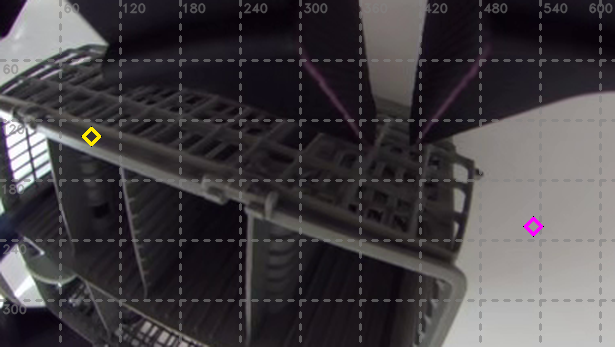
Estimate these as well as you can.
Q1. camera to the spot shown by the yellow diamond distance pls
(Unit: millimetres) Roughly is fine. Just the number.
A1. 109

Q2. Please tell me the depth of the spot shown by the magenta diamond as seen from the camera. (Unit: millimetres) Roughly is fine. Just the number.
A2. 182

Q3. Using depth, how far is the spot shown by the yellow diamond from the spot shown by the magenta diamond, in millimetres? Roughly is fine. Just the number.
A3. 220

